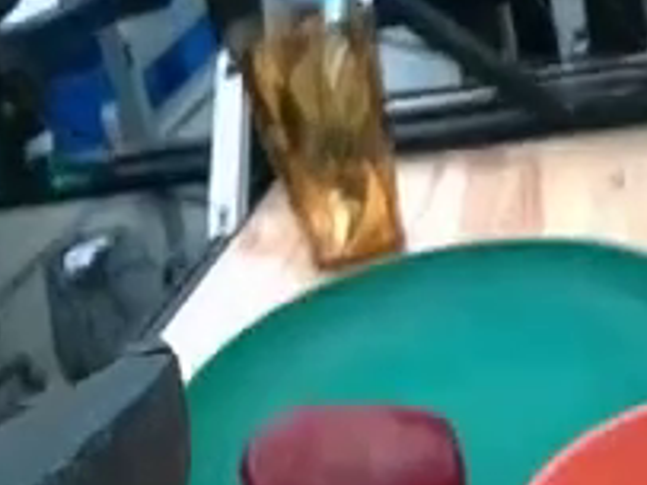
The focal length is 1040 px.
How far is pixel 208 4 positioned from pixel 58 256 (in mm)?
2102

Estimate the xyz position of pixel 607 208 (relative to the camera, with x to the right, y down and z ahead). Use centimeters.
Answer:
(18.7, -2.2, 66.4)

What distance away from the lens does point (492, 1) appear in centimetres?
127.5

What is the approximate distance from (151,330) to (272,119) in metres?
0.153

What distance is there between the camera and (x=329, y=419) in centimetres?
38.6

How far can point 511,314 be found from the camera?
53.4cm

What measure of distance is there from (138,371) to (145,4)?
42.58 inches

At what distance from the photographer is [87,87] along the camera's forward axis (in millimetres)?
2821

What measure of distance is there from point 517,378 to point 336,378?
93 millimetres

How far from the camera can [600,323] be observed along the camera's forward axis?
1.657 ft

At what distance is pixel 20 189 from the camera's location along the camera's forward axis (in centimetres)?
96.2

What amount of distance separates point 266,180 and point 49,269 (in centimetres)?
203.9

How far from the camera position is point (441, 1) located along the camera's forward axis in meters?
1.268

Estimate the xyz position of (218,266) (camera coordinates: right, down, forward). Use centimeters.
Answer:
(-7.0, 1.6, 72.9)

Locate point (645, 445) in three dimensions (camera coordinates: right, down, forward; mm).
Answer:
(106, 66, 332)

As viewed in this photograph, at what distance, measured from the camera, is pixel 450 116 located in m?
0.851

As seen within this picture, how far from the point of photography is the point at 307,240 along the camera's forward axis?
0.669 m
